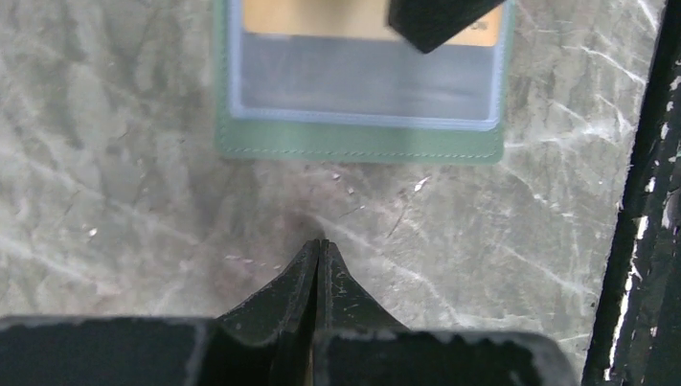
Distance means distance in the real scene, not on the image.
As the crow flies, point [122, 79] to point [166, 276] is seven centimetres.
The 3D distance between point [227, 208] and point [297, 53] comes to six centimetres.
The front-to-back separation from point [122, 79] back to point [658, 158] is four centimetres.
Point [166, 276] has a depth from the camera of fifteen centimetres.
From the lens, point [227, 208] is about fifteen centimetres away.
